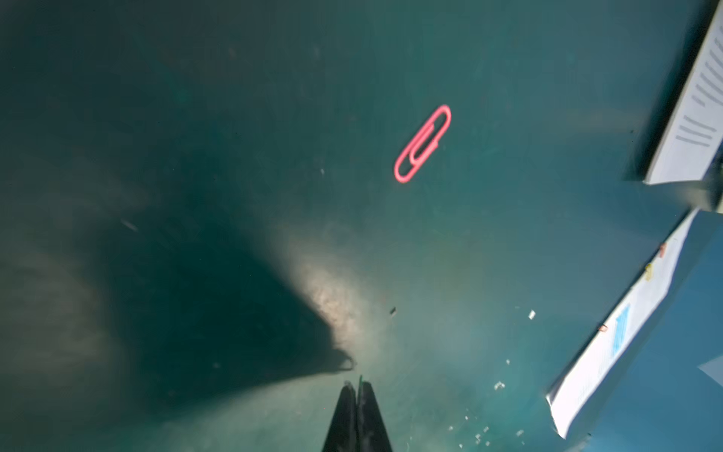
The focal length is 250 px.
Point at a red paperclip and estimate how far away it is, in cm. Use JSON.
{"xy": [418, 161], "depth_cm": 8.9}
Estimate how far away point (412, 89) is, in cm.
7.8
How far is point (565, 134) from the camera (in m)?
0.125
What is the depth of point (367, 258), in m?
0.093
